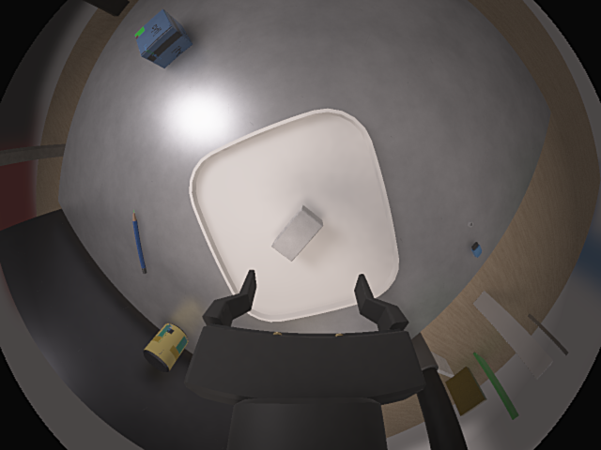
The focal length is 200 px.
In three-dimensional space, how far apart are the can at column 165, row 347 and the spot at pixel column 404, row 103 (millimeters)?

approximately 642 mm

Is the box at column 166, row 47 set back farther from the camera than the can at column 165, row 347? Write 1 for yes and 0 for no.

0

Which is the more distant of the pencil at column 138, row 244 and the block at column 298, row 233?

the pencil

Which one's nearer, the spot at pixel column 381, row 35 or the plug at column 476, row 249?

the spot at pixel column 381, row 35

Along the viewing direction, how far away is the tray at column 271, row 192 (millimeters)?

approximately 282 mm

